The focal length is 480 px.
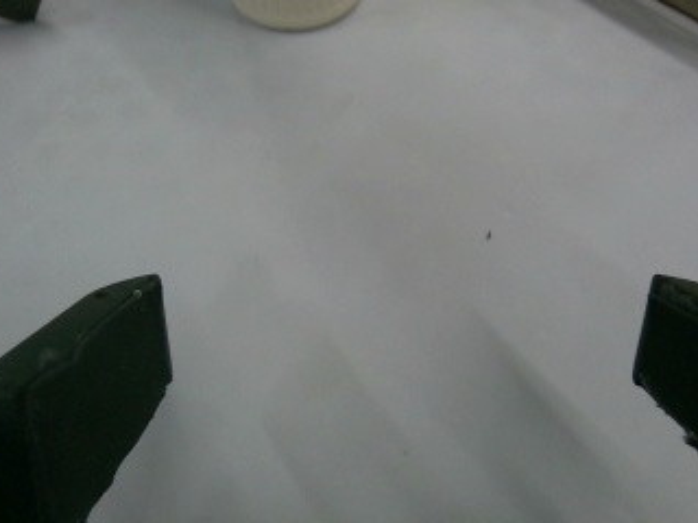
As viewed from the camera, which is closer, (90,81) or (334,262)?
(334,262)

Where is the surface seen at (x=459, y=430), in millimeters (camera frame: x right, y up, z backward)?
(27, -42, -117)

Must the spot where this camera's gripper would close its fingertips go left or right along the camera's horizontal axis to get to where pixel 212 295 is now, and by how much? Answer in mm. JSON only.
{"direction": "left", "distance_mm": 50}

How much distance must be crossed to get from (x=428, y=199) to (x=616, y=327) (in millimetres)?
65

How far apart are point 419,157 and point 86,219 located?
0.354ft

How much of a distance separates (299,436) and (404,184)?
0.083 metres

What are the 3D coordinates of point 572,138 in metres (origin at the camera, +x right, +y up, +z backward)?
(0.077, 0.042, -0.160)

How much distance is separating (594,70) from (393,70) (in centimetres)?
7.6

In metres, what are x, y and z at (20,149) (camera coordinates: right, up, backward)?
(-0.112, 0.038, -0.163)

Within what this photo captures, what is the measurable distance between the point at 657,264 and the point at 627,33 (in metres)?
0.106

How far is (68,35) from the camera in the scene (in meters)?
0.191

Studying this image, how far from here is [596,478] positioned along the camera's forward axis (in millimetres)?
111

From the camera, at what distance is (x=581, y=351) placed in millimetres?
125

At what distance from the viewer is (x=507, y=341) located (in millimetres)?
127

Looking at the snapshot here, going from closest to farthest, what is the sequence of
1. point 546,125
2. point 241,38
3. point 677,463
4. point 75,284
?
point 677,463
point 75,284
point 546,125
point 241,38

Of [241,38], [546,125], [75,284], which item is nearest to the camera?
[75,284]

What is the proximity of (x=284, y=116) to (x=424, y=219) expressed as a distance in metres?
0.063

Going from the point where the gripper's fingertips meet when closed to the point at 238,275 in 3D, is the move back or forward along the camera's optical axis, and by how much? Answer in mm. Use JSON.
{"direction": "forward", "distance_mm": 26}

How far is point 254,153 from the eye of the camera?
160 millimetres

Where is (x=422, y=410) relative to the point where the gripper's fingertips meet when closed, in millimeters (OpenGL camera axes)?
(7, -31, -7)

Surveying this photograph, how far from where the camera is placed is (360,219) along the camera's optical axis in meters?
0.147

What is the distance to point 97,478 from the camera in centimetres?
6.6

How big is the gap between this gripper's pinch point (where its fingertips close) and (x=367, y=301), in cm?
2.3

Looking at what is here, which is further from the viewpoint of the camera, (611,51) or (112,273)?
(611,51)

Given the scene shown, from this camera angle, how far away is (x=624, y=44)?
182 mm

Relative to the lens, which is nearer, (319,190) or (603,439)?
(603,439)

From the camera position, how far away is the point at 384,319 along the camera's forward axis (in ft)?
0.430
